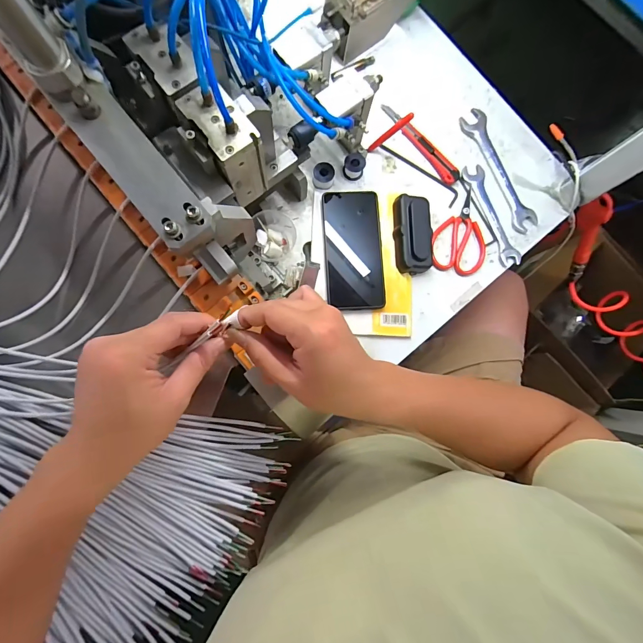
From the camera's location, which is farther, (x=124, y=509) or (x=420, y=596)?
(x=124, y=509)

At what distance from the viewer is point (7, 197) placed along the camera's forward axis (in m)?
0.352

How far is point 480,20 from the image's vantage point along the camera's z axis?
125.6 centimetres

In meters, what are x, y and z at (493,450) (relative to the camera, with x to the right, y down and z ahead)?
(0.159, 0.120, 0.322)

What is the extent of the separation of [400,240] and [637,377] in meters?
0.757

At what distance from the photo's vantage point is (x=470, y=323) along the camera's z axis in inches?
23.94

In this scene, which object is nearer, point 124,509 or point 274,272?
point 124,509

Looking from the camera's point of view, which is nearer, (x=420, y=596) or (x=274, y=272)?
(x=420, y=596)

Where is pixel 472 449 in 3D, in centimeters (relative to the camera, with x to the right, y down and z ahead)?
(14.2, 12.1, 32.8)

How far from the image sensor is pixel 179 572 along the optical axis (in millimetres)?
317

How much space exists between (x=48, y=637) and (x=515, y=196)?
0.707m

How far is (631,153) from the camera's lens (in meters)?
0.416

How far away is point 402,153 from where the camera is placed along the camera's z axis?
522mm

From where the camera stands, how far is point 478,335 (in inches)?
23.70

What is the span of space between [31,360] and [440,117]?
601 mm

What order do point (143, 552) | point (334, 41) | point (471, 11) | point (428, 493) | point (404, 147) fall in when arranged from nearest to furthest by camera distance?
point (428, 493) < point (143, 552) < point (334, 41) < point (404, 147) < point (471, 11)

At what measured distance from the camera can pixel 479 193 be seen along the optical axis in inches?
20.13

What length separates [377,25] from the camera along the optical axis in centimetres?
50.0

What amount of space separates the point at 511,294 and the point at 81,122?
2.061ft

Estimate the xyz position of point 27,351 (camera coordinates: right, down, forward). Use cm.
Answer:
(-25.6, 2.6, 30.5)

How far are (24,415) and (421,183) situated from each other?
528 mm

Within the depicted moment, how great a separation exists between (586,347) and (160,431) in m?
1.246

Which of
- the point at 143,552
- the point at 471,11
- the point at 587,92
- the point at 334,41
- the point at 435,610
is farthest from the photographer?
the point at 471,11
